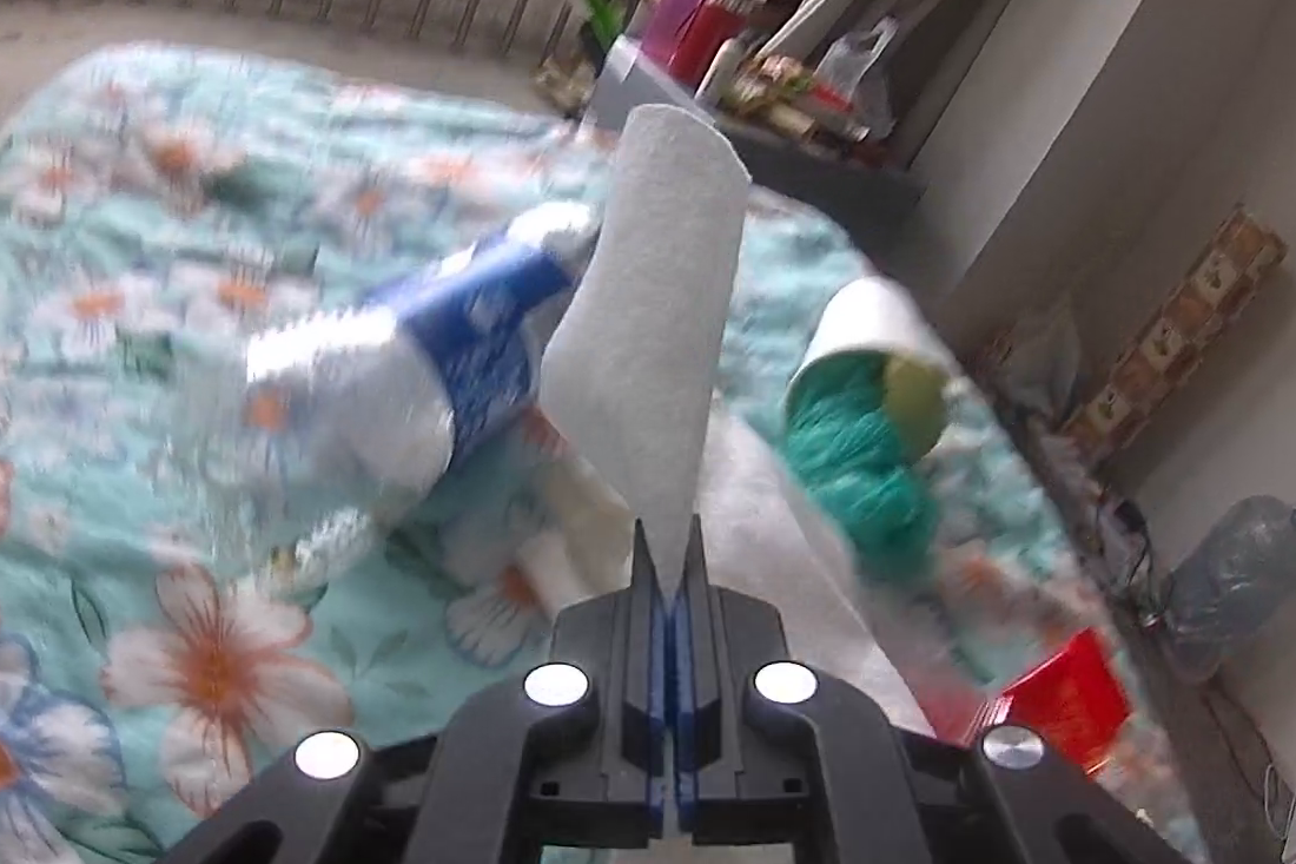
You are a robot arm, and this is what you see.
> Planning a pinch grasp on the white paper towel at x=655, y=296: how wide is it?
3.1 centimetres or so.
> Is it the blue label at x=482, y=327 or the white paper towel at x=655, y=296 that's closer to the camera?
I'd say the white paper towel.
